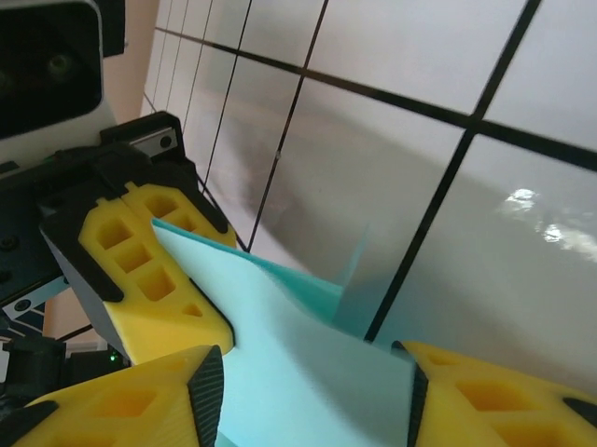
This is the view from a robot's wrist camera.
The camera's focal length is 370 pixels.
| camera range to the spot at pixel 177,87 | 39.5 centimetres. |
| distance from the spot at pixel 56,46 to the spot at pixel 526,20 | 12.7 centimetres. |
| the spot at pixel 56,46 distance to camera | 10.7 centimetres. |
